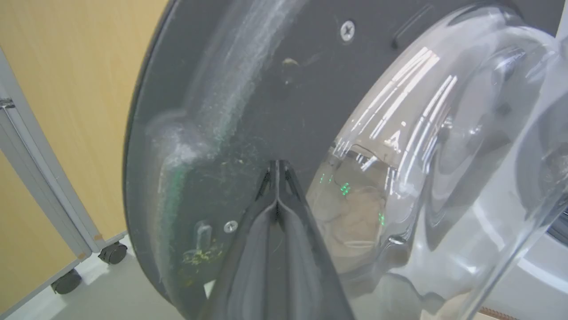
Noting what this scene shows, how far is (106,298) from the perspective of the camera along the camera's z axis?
1.931 ft

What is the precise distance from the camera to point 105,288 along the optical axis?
61.5 centimetres

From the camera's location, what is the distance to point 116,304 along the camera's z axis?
571 millimetres

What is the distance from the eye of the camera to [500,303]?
426 millimetres

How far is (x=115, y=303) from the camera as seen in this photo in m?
0.575
